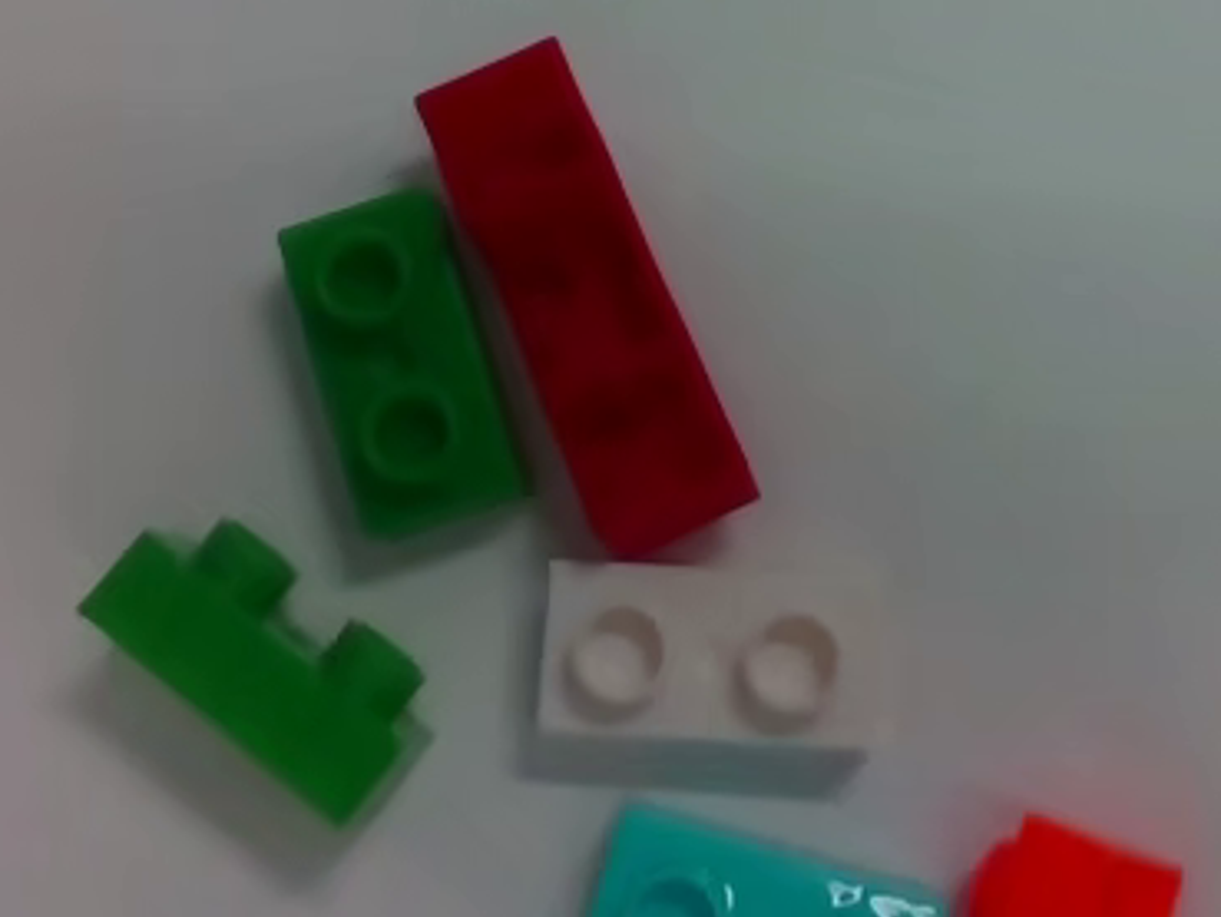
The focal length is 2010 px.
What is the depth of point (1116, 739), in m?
0.19
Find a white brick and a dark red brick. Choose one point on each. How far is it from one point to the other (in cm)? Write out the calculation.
White brick: at (696, 667), depth ≈ 17.9 cm
Dark red brick: at (584, 299), depth ≈ 18.8 cm
Difference in the image plane ≈ 3.4 cm
Depth difference = 18.8 − 17.9 = 0.9 cm
Total distance = √(difference in the image plane² + depth difference²) = √(3.4² + 0.9²) = 3.5 cm
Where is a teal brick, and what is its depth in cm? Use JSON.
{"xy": [759, 915], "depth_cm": 17.7}
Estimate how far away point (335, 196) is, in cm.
19.8
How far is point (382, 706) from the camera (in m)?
0.18
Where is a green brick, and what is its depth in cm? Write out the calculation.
Location: (398, 362)
Opposite edges: (350, 208), (450, 521)
Size in the image = √((450 − 350)² + (521 − 208)²) = 329 px
Physical size ≈ 3.0 cm
Distance = focal length × physical size ÷ size in the image = 2010 × 3.0 ÷ 329 = 18.3 cm
